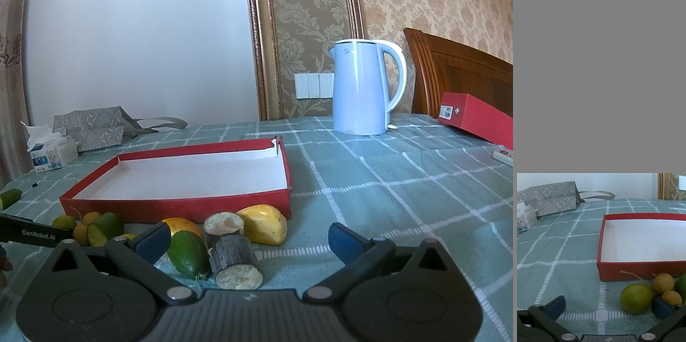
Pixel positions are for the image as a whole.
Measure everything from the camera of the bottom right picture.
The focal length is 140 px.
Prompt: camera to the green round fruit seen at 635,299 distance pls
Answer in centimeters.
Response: Estimated at 12.6 centimeters.

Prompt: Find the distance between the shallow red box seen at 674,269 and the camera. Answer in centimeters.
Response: Its depth is about 16.2 centimeters.

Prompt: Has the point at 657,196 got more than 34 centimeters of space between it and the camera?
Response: yes

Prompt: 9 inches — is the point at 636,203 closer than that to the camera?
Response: no

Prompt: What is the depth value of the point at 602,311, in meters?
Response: Estimated at 0.147 meters.

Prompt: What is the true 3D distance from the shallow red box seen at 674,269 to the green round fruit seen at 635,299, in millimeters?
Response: ~76 millimeters

